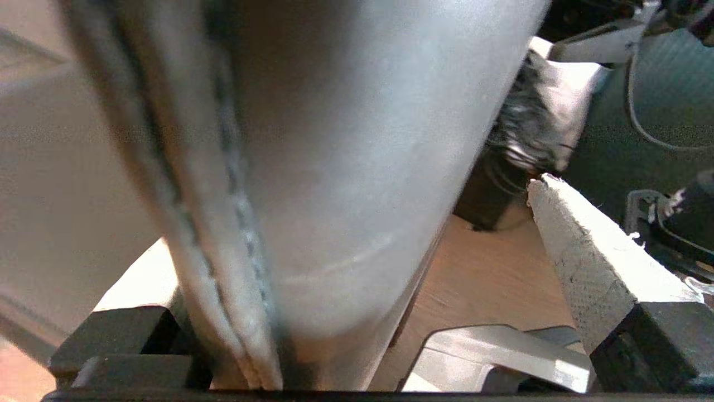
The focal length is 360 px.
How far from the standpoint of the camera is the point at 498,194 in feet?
3.06

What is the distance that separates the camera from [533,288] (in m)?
1.01

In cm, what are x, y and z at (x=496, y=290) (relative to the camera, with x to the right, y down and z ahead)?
(37.6, 22.9, 98.0)

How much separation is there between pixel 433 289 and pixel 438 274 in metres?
0.05

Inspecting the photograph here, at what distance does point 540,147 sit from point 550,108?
0.313 feet

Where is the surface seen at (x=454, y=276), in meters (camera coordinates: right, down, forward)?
(0.263, 0.193, 0.991)

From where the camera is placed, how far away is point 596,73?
33.60 inches

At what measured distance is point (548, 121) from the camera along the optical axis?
0.87 m

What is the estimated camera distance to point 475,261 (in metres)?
1.04

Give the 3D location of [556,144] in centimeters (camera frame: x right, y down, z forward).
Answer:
(48.8, -15.0, 88.4)

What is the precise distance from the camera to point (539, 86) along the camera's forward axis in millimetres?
861

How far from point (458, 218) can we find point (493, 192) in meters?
0.17

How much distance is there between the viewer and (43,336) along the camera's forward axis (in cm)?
48.5

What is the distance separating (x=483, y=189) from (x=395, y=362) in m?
0.48

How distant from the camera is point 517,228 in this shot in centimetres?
115.9

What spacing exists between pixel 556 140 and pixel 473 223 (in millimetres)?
305

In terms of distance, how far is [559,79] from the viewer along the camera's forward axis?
855 mm
